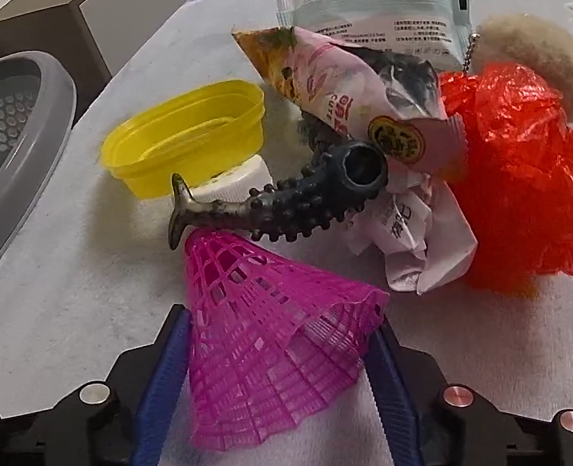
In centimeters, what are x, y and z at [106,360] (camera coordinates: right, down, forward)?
(-6.7, 4.8, 13.6)

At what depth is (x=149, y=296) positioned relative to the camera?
0.149m

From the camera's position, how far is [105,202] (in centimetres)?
17.9

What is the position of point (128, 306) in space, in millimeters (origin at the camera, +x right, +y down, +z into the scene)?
(-61, 29, 148)

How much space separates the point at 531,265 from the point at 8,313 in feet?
0.674

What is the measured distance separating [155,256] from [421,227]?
0.103m

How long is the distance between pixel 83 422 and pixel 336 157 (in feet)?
0.315

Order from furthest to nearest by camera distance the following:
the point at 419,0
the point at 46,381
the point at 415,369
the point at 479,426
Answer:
the point at 419,0
the point at 46,381
the point at 415,369
the point at 479,426

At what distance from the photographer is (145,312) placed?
0.146m

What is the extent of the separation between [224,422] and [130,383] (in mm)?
42

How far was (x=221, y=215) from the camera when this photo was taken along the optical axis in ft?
0.418

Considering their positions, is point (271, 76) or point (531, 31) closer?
point (531, 31)

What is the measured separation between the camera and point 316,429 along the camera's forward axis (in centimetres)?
11.7

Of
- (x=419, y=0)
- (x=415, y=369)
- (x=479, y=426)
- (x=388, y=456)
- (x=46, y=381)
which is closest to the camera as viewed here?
(x=479, y=426)

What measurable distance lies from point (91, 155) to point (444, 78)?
0.579ft

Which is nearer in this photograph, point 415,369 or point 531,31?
point 415,369

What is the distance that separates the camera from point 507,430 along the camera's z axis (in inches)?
2.70

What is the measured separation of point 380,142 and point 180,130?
0.362 feet

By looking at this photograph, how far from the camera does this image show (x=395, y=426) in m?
0.081

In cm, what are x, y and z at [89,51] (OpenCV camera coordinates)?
(-33.5, -31.0, 58.4)

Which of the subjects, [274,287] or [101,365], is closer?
[274,287]

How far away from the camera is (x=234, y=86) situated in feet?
0.604

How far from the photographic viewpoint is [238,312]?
10.9 centimetres
